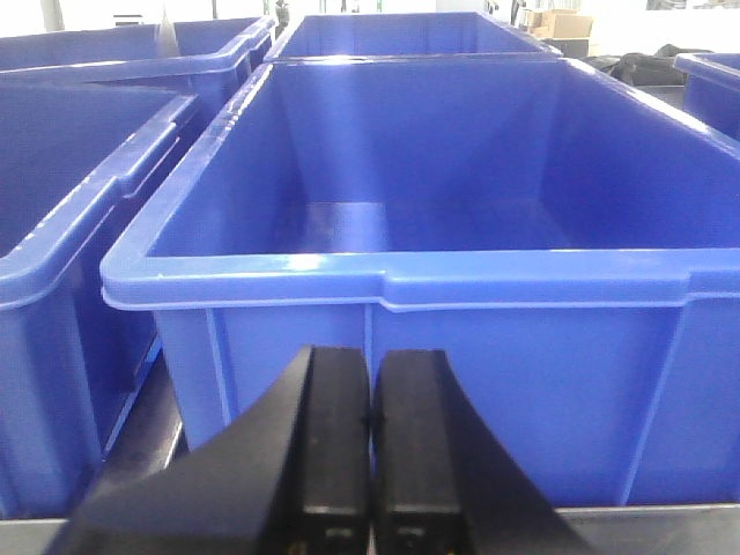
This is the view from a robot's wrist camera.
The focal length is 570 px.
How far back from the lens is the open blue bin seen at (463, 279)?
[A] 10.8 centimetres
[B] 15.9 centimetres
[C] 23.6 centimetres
C
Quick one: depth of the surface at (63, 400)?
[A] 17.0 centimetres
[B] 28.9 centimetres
B
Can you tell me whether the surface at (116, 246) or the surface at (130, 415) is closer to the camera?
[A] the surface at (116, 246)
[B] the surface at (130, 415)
A
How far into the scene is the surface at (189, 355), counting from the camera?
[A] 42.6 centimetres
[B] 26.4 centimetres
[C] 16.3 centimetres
B
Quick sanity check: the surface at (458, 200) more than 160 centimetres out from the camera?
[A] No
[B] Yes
A
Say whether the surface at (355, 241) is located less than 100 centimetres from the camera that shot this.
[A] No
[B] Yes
B
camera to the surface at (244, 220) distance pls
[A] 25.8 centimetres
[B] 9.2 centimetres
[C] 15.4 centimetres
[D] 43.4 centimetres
D
